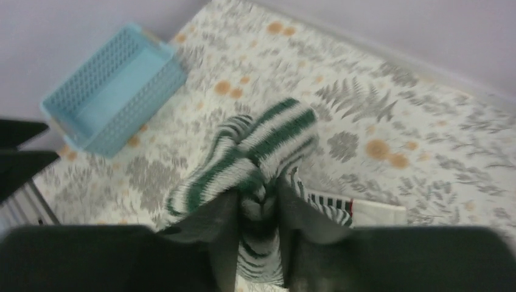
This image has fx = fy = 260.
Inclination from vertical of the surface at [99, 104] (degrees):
87 deg
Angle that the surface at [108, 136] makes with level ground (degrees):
83 deg
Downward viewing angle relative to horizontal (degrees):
63 deg
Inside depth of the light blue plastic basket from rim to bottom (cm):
8.2 centimeters
